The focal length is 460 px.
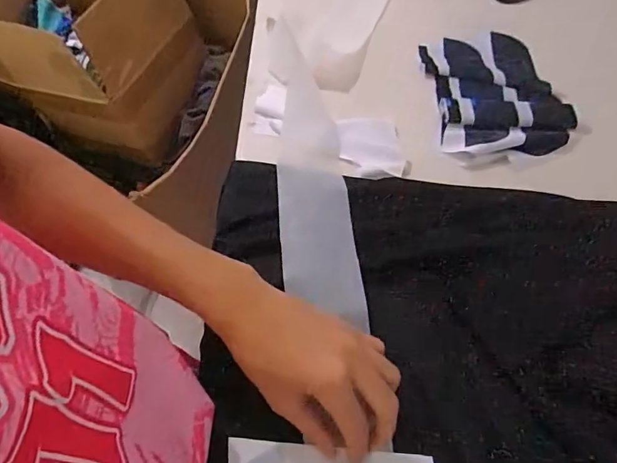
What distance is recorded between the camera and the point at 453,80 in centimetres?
55.1

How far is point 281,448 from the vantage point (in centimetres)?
33.9

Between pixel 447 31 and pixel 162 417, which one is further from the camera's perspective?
pixel 447 31

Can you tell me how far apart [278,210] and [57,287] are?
24.0cm

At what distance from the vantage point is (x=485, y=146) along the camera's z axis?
48.9cm

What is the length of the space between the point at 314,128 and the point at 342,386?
29.0cm

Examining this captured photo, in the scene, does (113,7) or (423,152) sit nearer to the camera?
(423,152)

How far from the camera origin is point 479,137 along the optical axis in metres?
0.498

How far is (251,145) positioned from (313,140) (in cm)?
6.5

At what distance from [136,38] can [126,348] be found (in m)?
0.974

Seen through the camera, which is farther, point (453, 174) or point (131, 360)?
point (453, 174)

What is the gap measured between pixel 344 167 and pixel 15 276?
0.335m

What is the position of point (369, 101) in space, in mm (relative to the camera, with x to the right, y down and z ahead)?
(69, -147, 526)

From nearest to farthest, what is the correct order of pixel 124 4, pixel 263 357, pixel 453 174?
1. pixel 263 357
2. pixel 453 174
3. pixel 124 4

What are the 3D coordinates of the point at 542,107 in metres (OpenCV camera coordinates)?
(0.273, -0.145, 0.540)

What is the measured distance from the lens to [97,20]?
1021 mm

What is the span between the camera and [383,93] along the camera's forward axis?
21.02 inches

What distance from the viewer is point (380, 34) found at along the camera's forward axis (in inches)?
22.50

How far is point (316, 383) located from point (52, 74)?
31.27 inches

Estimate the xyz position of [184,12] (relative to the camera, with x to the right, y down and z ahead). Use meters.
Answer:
(-0.264, -0.467, 0.990)

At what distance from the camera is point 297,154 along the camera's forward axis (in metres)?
0.483

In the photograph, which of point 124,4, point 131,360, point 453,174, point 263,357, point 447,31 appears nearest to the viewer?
point 131,360

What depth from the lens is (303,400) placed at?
0.313m
